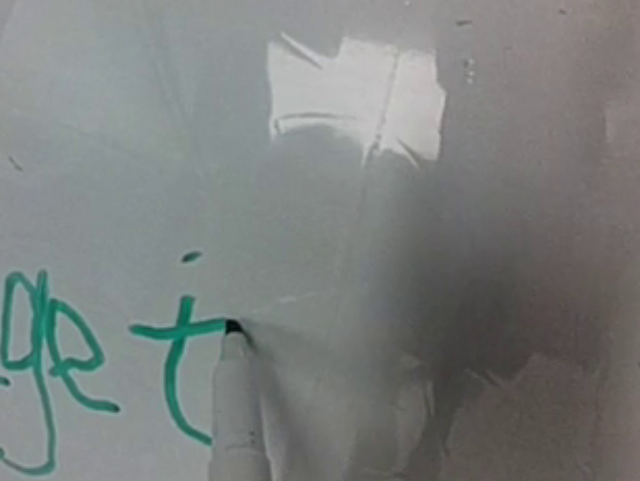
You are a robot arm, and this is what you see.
If you stretched a string from the white marker at <241, 477> straight to the surface at <243, 397>, how long would it be in cm? Roughly is fine. Digits only. 2
Which of the surface at <444, 23> and the surface at <5, 268> is at the greater distance from the camera? surface at <5, 268>
Of the two, the surface at <222, 341> and the white marker at <241, 477>, which is closest to the camera? white marker at <241, 477>
For this image, determine the depth of the surface at <305, 245>. Measure in cm. Roughly is fine. Digits only. 13
Estimate the real-world distance between the surface at <638, 334> and the surface at <5, 268>. Measure in cm. Roughly is fine. Digits only. 13
Camera-to-surface at <638, 334> range in cm? Roughly is fine. Digits only. 12
